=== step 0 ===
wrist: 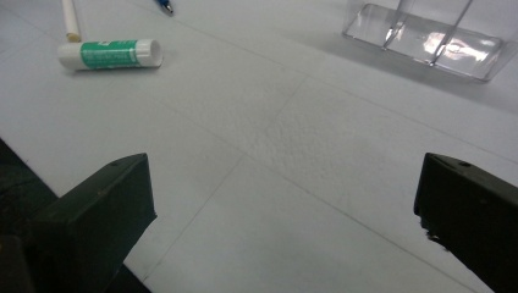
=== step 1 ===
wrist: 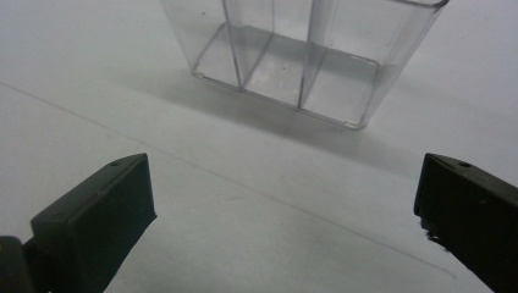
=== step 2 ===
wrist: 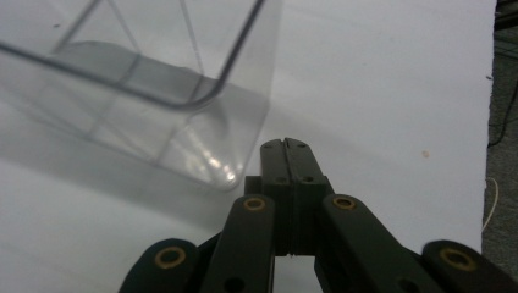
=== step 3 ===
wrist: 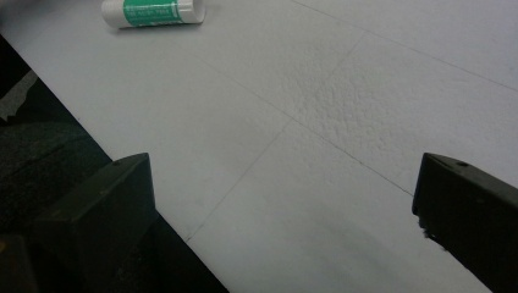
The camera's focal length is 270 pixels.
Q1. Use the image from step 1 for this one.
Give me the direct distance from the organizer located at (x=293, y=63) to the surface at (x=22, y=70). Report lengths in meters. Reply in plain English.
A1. ~0.208 m

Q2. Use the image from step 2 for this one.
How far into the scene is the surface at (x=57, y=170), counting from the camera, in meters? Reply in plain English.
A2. Somewhere near 0.138 m.

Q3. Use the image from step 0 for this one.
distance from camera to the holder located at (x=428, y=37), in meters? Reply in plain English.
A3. Approximately 0.241 m.

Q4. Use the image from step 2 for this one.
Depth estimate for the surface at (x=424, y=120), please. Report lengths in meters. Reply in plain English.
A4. Its depth is about 0.147 m.

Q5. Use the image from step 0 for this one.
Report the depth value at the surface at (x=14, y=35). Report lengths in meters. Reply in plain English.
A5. Maybe 0.318 m.

